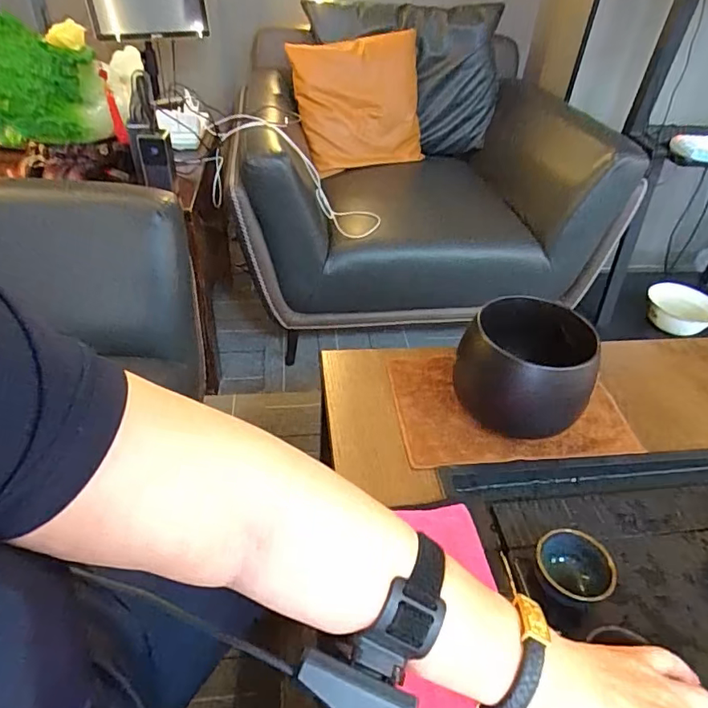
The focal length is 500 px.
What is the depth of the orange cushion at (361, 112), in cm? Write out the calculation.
Endpoints: (353, 39), (368, 167)
Actual span: about 38.1 cm
Span in the image = sqrt((368 - 353)^2 + (167 - 39)^2) = 129 px
Distance = focal length * actual span / span in the image = 500 * 38.1 / 129 = 147.7 cm
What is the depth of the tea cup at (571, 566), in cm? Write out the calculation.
Endpoints: (535, 566), (616, 566)
Actual span: about 7.1 cm
Span in the image = 616 - 535 = 81 px
Distance = focal length * actual span / span in the image = 500 * 7.1 / 81 = 43.8 cm
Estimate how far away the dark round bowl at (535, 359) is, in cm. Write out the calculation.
Endpoints: (453, 367), (599, 367)
Actual span: about 16.7 cm
Span in the image = 599 - 453 = 146 px
Distance = focal length * actual span / span in the image = 500 * 16.7 / 146 = 57.2 cm
